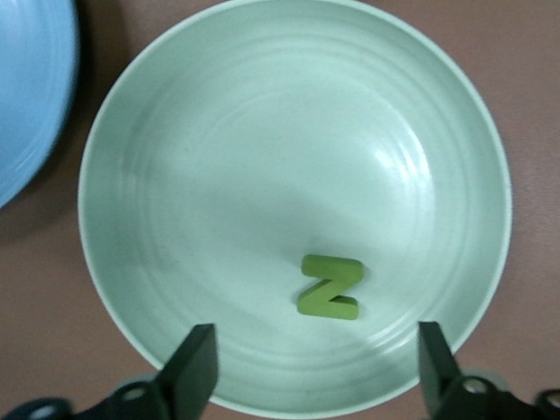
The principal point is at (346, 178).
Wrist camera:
Quick one: the small green letter relative to the gripper fingertips, in m, axes x right, y down, z forward? -0.001, 0.002, 0.055
